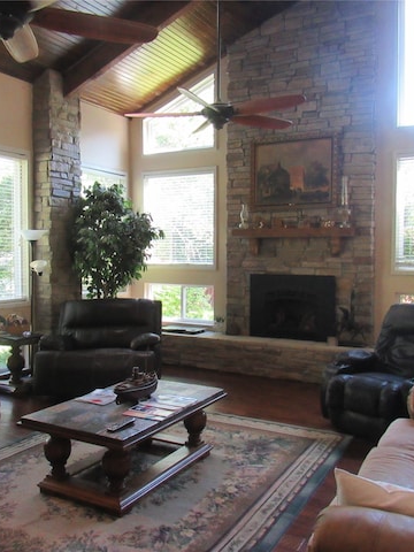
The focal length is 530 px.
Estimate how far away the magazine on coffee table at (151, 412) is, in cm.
329.1
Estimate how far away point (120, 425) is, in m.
3.034
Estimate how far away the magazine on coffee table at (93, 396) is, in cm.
362.5
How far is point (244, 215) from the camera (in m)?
6.711
